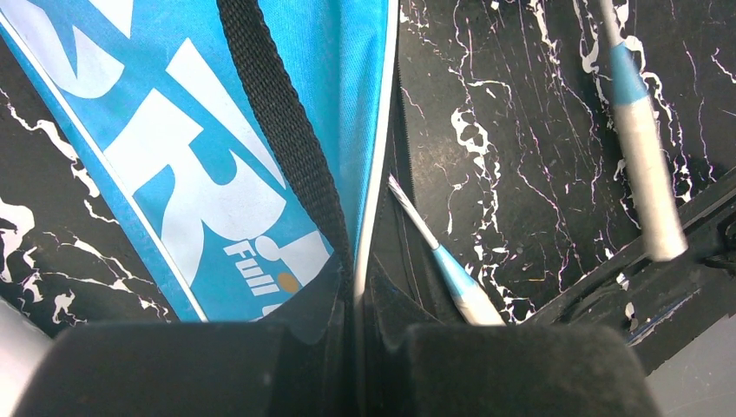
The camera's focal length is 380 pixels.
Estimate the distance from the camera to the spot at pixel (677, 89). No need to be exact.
about 346 millimetres
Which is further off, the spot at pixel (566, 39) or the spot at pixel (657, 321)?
the spot at pixel (657, 321)
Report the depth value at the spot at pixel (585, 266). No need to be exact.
about 354 millimetres
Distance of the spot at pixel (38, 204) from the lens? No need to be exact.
about 229 millimetres
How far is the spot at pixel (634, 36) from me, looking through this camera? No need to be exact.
about 323 millimetres
